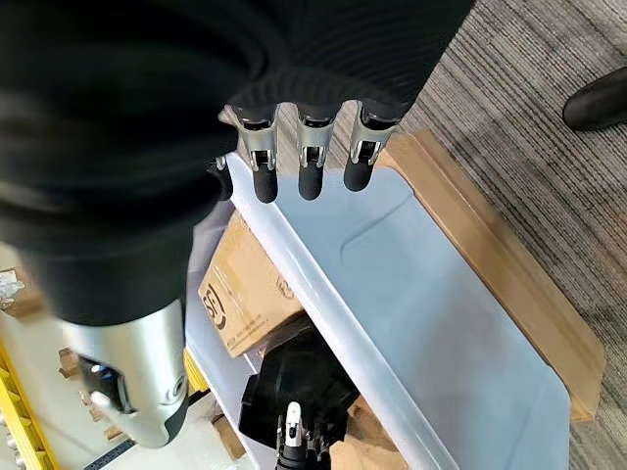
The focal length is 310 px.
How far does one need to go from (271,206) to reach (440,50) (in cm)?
17.5

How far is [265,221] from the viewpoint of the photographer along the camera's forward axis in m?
0.23

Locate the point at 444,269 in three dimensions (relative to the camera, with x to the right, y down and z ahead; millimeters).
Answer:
(183, 26, 388)

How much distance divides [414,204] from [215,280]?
298 mm

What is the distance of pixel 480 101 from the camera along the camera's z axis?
20.00 inches

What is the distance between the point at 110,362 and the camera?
0.239 ft

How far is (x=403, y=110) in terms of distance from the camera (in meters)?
0.10

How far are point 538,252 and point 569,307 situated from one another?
0.10 m

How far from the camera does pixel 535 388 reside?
374 mm

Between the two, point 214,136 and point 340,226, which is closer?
point 214,136

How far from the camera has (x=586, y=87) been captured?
42.4 centimetres

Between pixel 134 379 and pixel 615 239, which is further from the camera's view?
pixel 615 239

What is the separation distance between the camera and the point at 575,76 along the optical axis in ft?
1.44

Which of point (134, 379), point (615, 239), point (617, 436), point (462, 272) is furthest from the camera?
point (617, 436)

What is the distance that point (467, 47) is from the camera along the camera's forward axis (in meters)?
0.50

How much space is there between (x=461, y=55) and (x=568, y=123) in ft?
0.64

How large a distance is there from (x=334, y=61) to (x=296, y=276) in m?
0.18

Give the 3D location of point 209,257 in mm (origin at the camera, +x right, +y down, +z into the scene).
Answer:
(-123, 10, 422)

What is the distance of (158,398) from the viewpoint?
8.5cm

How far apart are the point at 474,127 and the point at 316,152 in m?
0.50

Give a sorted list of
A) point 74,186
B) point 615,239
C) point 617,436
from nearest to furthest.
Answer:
point 74,186 < point 615,239 < point 617,436

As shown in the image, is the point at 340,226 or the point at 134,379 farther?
the point at 340,226

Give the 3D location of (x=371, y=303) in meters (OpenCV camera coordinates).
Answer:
(0.064, 0.047, 0.268)
